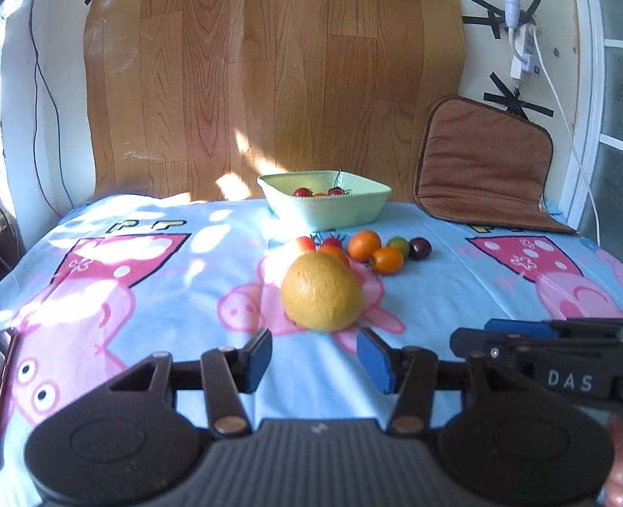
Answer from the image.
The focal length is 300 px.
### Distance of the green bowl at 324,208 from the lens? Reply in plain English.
The green bowl at 324,208 appears at a camera distance of 38.8 centimetres.

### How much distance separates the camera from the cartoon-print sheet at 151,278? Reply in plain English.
Measured from the camera, the cartoon-print sheet at 151,278 is 29.4 centimetres away.

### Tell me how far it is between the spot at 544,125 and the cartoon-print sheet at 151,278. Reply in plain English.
In the real scene, the spot at 544,125 and the cartoon-print sheet at 151,278 are separated by 86.0 centimetres, point to point.

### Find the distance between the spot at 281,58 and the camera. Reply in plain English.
From the viewpoint of this photo, the spot at 281,58 is 45.5 centimetres away.

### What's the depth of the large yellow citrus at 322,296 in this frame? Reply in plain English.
In camera coordinates, the large yellow citrus at 322,296 has a depth of 20.8 centimetres.

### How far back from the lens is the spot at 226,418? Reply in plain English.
The distance from the camera to the spot at 226,418 comes out to 5.9 centimetres.

